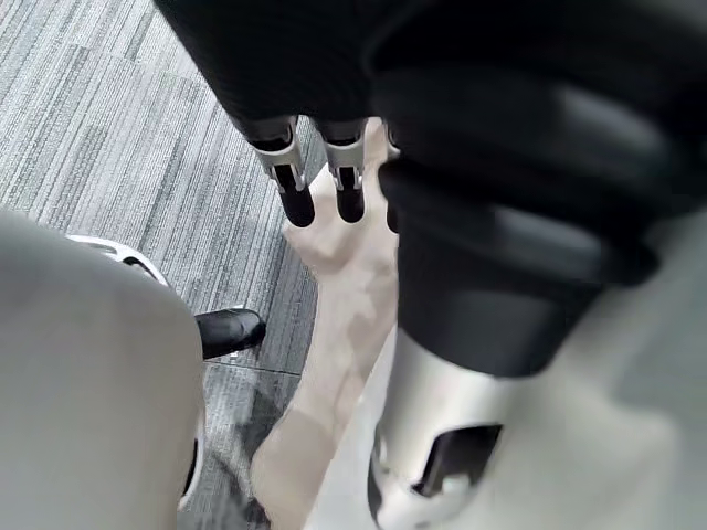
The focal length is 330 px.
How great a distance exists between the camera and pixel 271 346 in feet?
1.938

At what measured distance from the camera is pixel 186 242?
23.36 inches

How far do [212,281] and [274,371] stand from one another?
194mm

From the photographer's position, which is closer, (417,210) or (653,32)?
(653,32)

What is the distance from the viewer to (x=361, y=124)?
0.124 m

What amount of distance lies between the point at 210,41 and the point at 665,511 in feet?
0.373

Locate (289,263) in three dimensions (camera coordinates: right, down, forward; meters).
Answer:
(-0.138, -0.023, 0.628)

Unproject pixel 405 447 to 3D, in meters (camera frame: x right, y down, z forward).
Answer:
(0.008, 0.032, 0.061)

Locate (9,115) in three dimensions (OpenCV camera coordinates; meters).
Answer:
(-0.620, -0.281, 0.570)

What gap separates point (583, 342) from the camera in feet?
0.218

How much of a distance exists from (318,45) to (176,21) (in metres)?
0.023

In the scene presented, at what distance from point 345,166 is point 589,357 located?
12.0cm

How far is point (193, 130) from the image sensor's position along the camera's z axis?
63.5cm

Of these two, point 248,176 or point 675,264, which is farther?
point 248,176

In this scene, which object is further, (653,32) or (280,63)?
(280,63)

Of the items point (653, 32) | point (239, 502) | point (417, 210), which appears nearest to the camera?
point (653, 32)

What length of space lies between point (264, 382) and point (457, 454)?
0.561m

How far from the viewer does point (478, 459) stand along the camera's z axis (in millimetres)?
64

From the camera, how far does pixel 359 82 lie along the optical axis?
6.2cm

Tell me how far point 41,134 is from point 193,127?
0.820ft

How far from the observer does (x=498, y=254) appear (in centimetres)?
4.9

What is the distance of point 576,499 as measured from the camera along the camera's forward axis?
0.218 feet

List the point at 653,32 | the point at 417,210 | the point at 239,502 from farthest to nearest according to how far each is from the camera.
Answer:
the point at 239,502, the point at 417,210, the point at 653,32
